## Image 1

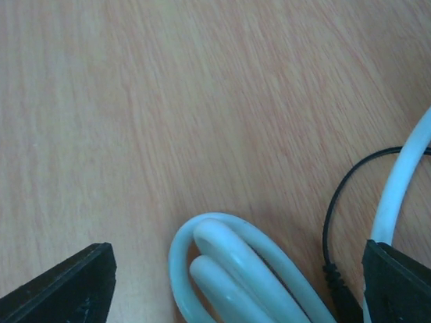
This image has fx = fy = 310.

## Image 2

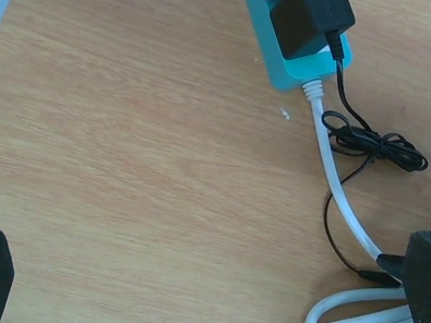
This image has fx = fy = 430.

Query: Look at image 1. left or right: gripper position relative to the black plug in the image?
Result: left
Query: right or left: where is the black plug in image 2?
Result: right
